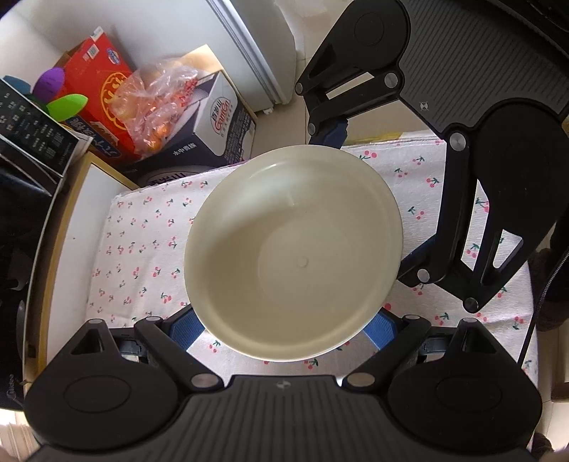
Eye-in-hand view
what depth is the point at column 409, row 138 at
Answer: 9.5 inches.
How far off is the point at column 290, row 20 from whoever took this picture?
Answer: 38.9 inches.
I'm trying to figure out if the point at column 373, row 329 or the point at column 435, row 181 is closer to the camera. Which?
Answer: The point at column 373, row 329.
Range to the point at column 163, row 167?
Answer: 24.9 inches.
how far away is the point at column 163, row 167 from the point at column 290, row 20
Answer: 40.9 inches.
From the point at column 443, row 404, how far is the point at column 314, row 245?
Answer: 4.3 inches.
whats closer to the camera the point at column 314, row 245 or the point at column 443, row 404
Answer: The point at column 443, row 404.
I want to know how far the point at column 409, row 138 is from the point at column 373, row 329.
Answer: 8.4 inches.
